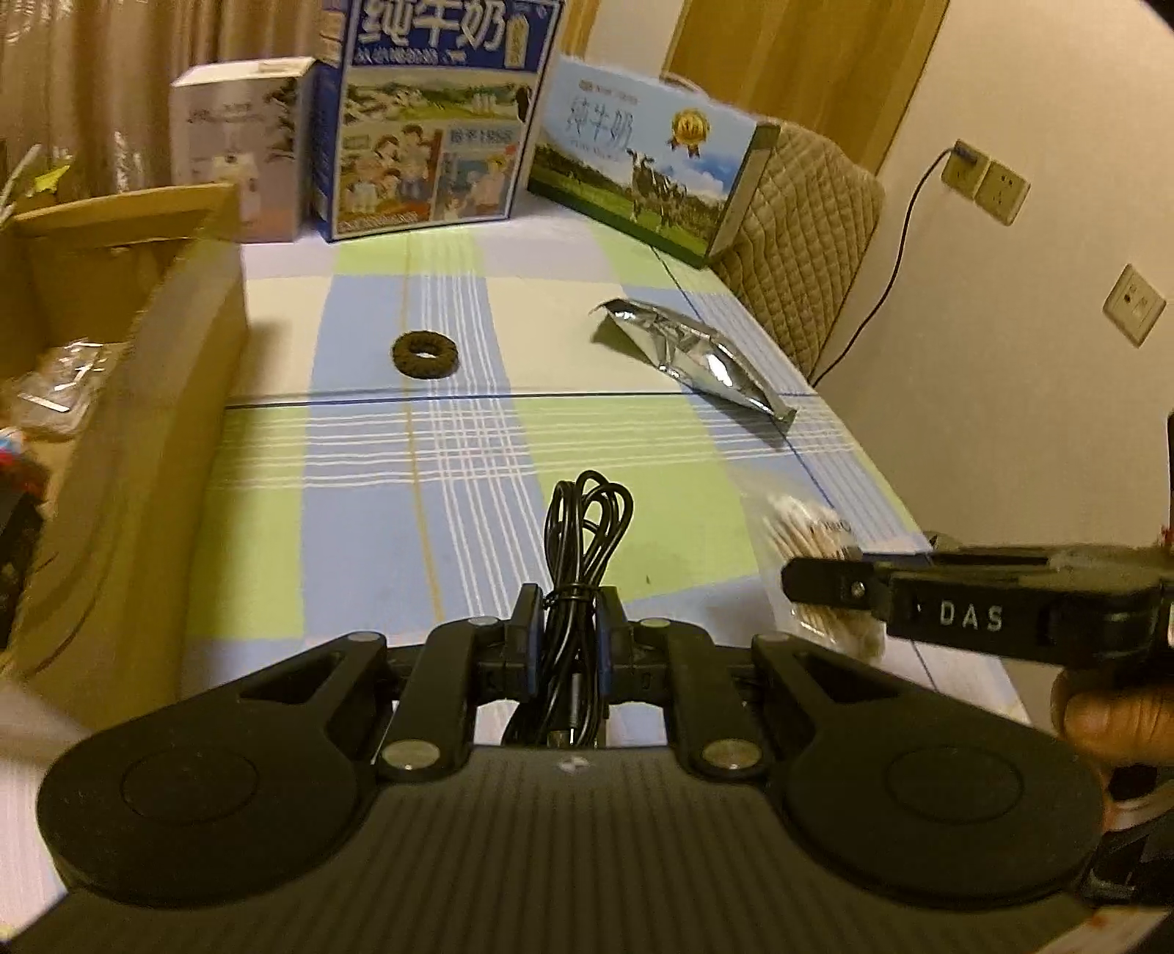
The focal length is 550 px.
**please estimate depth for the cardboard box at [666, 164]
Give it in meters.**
0.576

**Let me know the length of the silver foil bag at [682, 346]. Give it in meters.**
0.169

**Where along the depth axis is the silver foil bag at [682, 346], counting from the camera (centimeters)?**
43.6

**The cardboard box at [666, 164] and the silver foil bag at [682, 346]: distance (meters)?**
0.296

